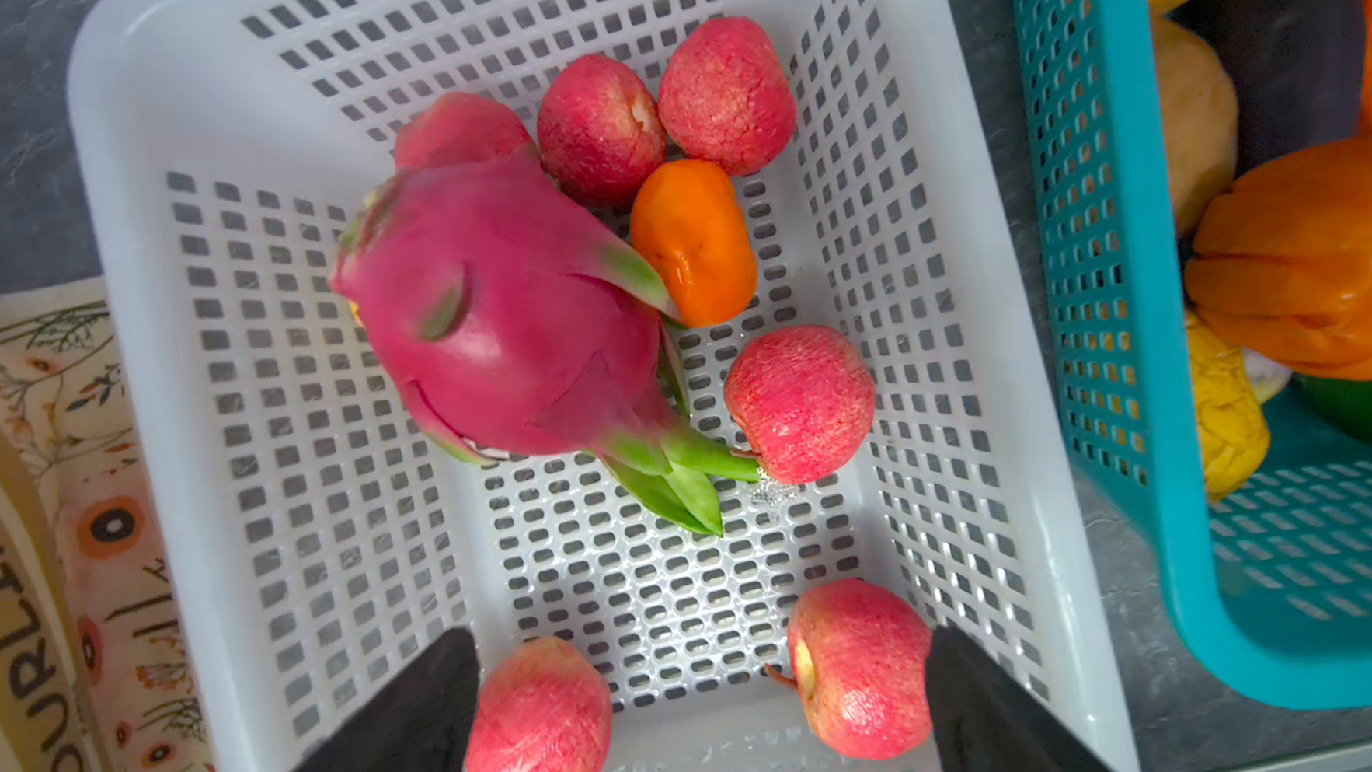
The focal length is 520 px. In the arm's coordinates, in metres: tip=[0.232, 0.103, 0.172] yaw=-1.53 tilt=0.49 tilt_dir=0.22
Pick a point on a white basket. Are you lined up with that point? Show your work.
White basket: at (132, 362)
Spot straight below the gripper: (726, 481)
Error right in the picture ~ -0.181 m
Error up in the picture ~ 0.051 m
Picture right, in the arm's axes = (cos(yaw), sin(yaw)) = (cos(-1.53), sin(-1.53)) = (0.041, -0.999)
Picture up, in the arm's axes = (-sin(yaw), cos(yaw)) = (0.999, 0.041)
Move = error right * picture right + error up * picture up = -0.181 * (0.041, -0.999) + 0.051 * (0.999, 0.041) = (0.044, 0.183) m
New position = tip + move = (0.232, 0.103) + (0.044, 0.183) = (0.276, 0.286) m
Length of the move = sqrt(0.044**2 + 0.183**2) = 0.188 m
Lined up (within 0.02 m)? 0.188 >= 0.02, so no
